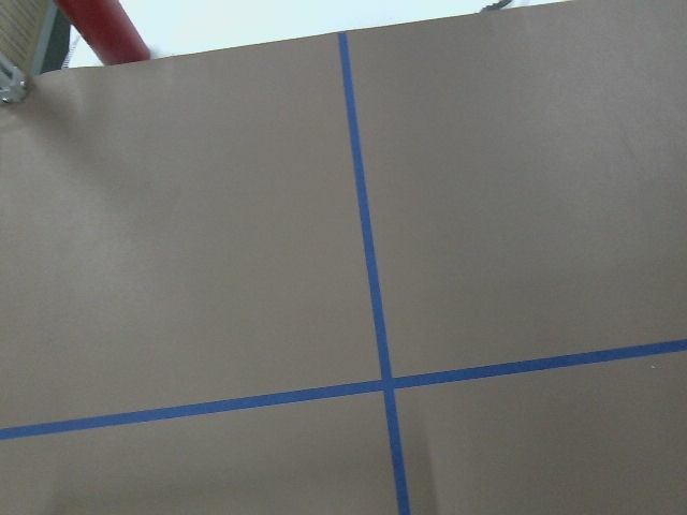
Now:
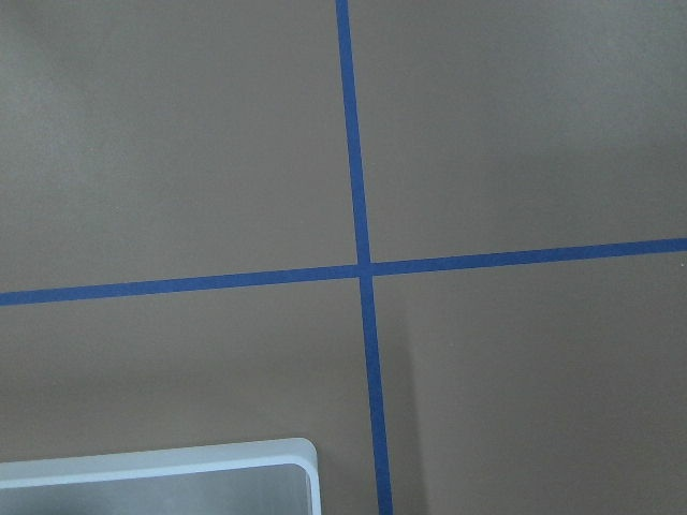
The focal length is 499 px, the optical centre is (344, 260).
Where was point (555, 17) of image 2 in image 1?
[530, 167]
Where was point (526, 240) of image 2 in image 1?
[521, 354]
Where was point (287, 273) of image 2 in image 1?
[323, 390]
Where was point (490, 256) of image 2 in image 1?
[492, 369]
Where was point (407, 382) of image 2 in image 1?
[429, 482]
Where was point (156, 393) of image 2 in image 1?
[218, 499]
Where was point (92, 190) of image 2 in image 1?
[164, 327]
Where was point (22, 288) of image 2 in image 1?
[107, 411]
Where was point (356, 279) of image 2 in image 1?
[381, 393]
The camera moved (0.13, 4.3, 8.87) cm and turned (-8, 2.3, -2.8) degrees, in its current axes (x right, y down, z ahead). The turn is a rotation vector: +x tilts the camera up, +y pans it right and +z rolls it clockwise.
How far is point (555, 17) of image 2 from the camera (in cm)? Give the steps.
Match in image 1: (530, 167)
Lens distortion: small
Without the rotation = (530, 167) rotated by (8, -2.3, 2.8) degrees = (520, 104)
Shift in y = 104 - 17 = 87 px
Pixels from centre = 104 - 260 = -156 px
Depth = (focal length · move down - pixels from centre · move ahead) / shift = (499 · 4.3 - (-156) · 8.87) / 87 = (2145.7 - (-1383.72)) / 87 = 3529.42 / 87 = 40.6 cm
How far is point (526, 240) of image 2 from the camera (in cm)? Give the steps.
Match in image 1: (521, 354)
Lens distortion: small
Without the rotation = (521, 354) rotated by (8, -2.3, 2.8) degrees = (493, 290)
Shift in y = 290 - 240 = 50 px
Pixels from centre = 290 - 260 = 30 px
Depth = (focal length · move down - pixels from centre · move ahead) / shift = (499 · 4.3 - 30 · 8.87) / 50 = (2145.7 - 266.1) / 50 = 1879.6 / 50 = 37.6 cm
